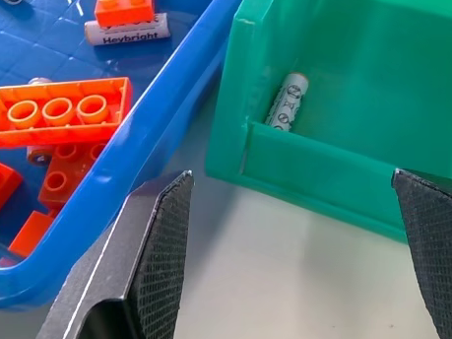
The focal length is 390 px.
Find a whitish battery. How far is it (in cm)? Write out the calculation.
Pixel: (286, 105)
Edge pixels: (277, 96), (299, 105)
Size in the image = √((299 − 277)² + (105 − 96)²) = 24 px
True size ≈ 1.3 cm
Distance = focal length × true size / size in the image = 390 × 1.3 / 24 = 21.1 cm
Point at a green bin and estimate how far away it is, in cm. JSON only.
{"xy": [393, 15], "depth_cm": 25.9}
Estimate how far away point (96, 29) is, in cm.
22.8
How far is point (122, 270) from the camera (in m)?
0.062
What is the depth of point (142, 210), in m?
0.074
